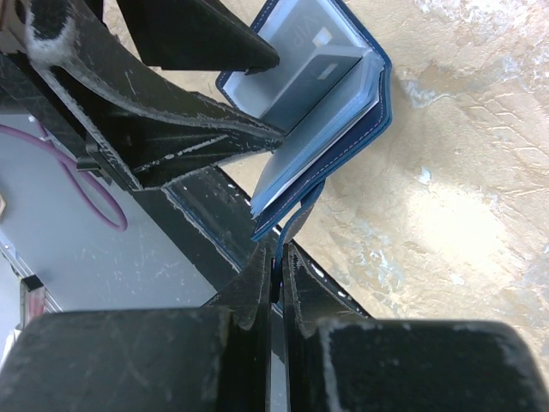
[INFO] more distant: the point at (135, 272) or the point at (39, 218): the point at (39, 218)
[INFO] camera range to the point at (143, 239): 0.381 m
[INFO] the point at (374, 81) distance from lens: 0.152 m
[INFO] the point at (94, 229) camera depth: 0.439 m
